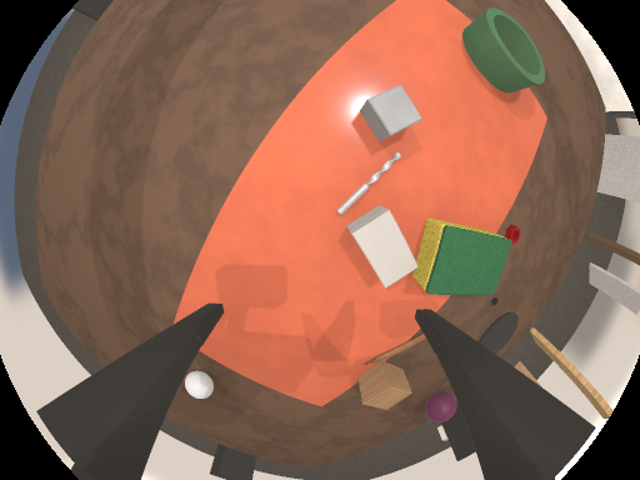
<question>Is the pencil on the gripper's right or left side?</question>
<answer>The pencil is positioned to the gripper's right.</answer>
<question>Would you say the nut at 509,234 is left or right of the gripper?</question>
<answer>The lateral correction needed for the nut at 509,234 is to the right.</answer>
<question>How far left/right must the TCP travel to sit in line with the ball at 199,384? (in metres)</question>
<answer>To be in line with the ball at 199,384, the fingertips should slide 0.160 metres to the left.</answer>
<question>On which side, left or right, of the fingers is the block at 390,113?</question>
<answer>In this image, the block at 390,113 sits on the gripper's right.</answer>
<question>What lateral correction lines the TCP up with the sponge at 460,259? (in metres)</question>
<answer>The side offset from the fingertips to the sponge at 460,259 works out to 0.116 metres to the right.</answer>
